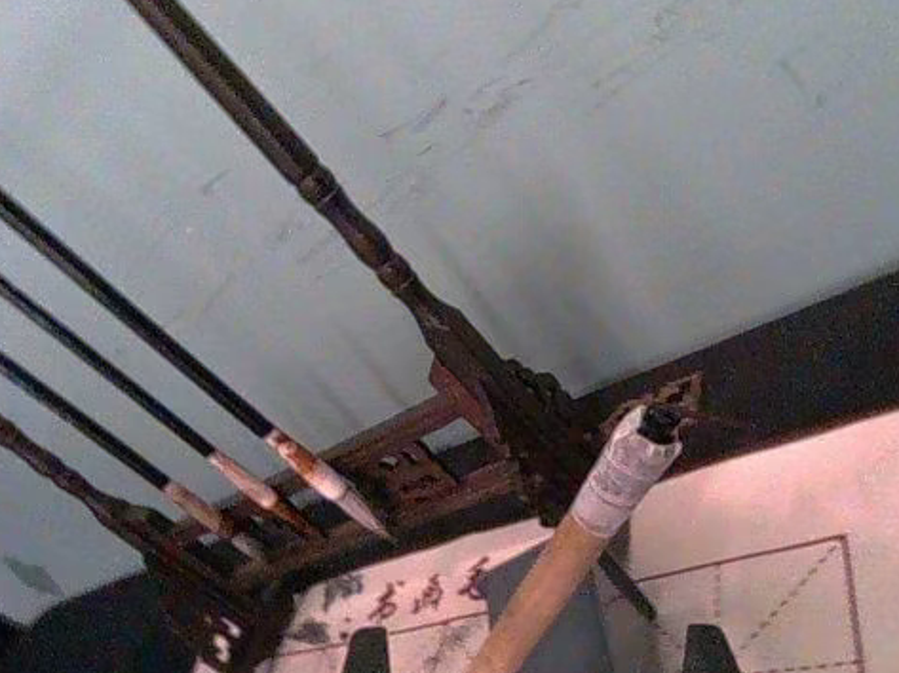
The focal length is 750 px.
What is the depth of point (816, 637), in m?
0.256
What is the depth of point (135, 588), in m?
0.733
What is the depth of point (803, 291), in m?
0.377
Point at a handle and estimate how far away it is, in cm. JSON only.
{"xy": [565, 563], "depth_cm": 19.2}
